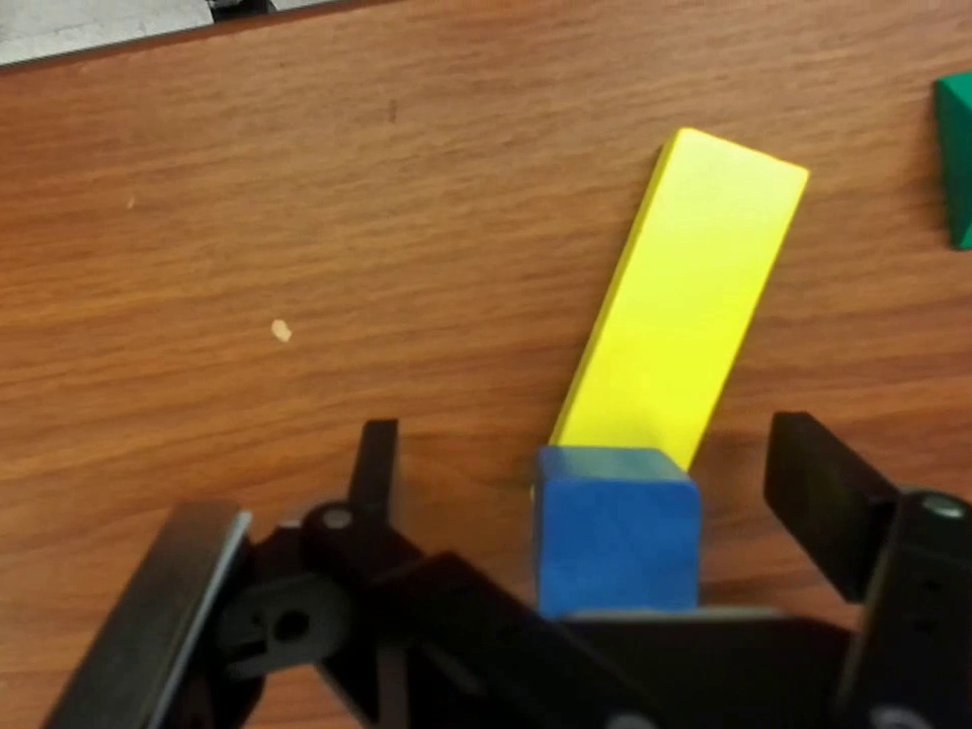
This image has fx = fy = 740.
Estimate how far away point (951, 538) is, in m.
0.111
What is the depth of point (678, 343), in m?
0.173
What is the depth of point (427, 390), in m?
0.190
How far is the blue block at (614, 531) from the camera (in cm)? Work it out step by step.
True size ≈ 3.2 cm
Opposite edges: (535, 531), (700, 531)
Size in the image = 700 − 535 = 165 px
Distance from the camera = focal length × true size / size in the image = 740 × 3.2 / 165 = 14.4 cm
